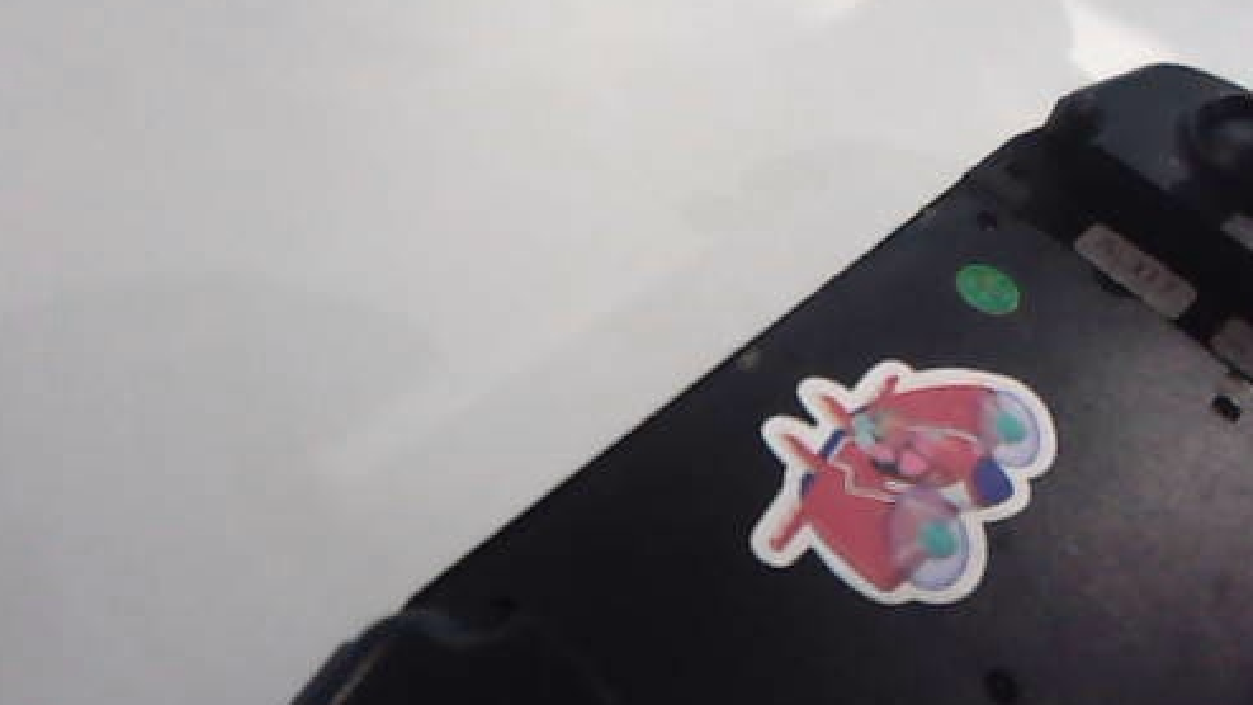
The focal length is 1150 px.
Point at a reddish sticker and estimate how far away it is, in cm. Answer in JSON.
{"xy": [904, 460], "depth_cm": 15.8}
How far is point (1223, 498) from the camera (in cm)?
16.7
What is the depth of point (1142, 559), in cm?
15.8
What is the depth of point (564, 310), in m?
0.190
